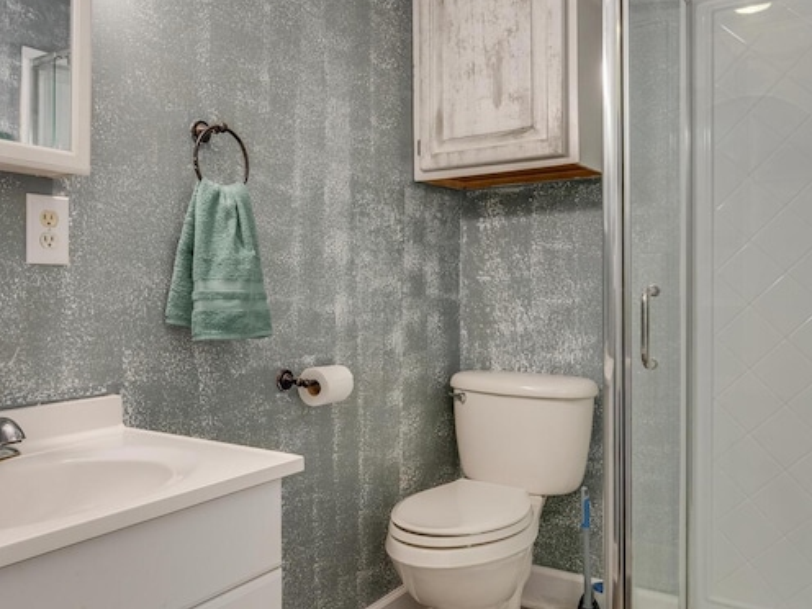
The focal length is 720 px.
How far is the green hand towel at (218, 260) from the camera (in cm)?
157.3
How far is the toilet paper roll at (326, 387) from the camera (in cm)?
183.6
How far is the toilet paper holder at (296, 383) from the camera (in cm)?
185.8
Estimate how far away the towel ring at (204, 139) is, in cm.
165.9
